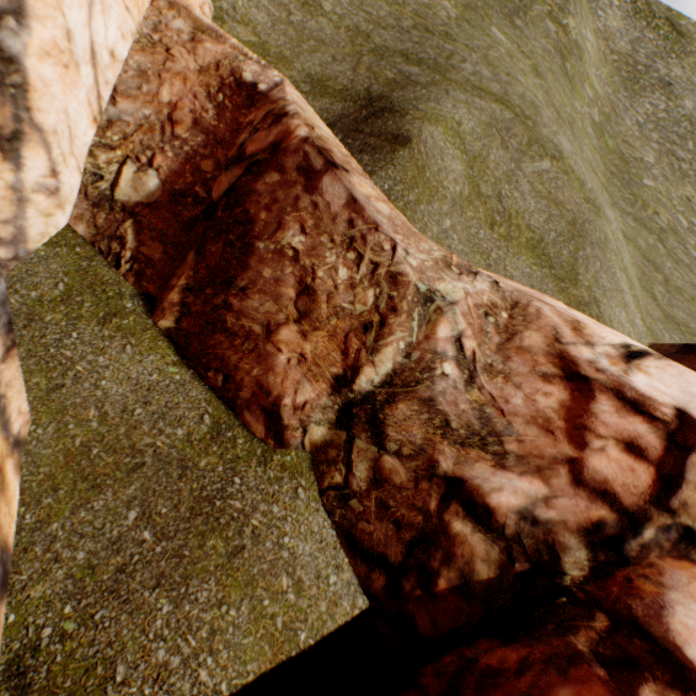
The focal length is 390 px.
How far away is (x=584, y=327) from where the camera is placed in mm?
5605

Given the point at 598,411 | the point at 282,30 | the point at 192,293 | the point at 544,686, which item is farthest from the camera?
the point at 282,30

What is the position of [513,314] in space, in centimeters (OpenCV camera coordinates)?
(242, -49, 573)

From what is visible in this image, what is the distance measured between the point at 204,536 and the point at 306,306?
112 inches

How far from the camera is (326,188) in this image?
17.9 feet

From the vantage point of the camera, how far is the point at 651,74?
120 ft

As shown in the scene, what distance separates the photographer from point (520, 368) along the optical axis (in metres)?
5.12

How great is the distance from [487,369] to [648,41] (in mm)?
63968

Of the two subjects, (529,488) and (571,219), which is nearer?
(529,488)

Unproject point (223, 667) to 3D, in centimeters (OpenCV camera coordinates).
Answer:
(-107, 275, 337)

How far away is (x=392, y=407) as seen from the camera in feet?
15.7

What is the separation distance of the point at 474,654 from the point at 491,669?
26 centimetres

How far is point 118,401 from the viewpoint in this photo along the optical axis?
16.0ft

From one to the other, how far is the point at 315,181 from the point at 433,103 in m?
6.30

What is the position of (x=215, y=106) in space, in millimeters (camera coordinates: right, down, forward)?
(-2433, -4449, 7351)

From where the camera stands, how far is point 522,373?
16.6 feet

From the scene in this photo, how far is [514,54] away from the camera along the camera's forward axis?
16468 millimetres

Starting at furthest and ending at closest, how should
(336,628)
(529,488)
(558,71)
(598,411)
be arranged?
(558,71)
(598,411)
(529,488)
(336,628)

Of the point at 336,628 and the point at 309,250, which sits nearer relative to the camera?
the point at 336,628

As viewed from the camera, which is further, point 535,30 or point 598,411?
point 535,30

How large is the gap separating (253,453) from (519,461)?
120 inches

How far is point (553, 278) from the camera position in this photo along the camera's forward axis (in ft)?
27.8

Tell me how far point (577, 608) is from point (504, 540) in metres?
0.83
